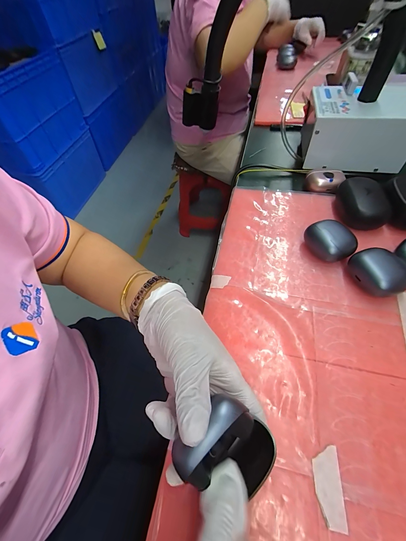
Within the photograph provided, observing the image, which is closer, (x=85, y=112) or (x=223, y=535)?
(x=223, y=535)

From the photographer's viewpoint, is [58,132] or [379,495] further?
[58,132]

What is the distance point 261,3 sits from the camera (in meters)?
0.56

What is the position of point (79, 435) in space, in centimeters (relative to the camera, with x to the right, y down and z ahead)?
(-14.7, 19.6, 27.6)

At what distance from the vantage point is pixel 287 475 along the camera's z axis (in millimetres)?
177

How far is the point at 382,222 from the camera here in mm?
303

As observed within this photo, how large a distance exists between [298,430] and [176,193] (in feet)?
4.96

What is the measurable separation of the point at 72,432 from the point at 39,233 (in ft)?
0.76

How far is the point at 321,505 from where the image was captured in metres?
0.17

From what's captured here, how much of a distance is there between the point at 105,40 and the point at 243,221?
6.098ft

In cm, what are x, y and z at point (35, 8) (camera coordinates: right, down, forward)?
(-75.1, -117.6, 104.2)

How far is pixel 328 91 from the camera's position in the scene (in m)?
0.40

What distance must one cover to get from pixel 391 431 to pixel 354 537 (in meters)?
0.08

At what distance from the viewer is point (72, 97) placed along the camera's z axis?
1294 mm

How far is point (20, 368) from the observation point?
191mm

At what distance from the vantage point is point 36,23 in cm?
107.8

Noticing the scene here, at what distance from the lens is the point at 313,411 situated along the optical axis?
0.20 metres

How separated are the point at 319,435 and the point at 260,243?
0.22 meters

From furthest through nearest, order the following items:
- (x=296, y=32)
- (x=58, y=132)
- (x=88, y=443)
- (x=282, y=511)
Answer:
(x=58, y=132)
(x=296, y=32)
(x=88, y=443)
(x=282, y=511)

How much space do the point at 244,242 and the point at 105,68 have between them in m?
1.84

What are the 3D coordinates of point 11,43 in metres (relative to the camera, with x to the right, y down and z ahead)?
(-0.910, -1.083, 1.107)

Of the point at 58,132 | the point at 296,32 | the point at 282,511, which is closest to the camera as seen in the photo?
the point at 282,511

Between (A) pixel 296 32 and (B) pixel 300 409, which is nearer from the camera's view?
(B) pixel 300 409
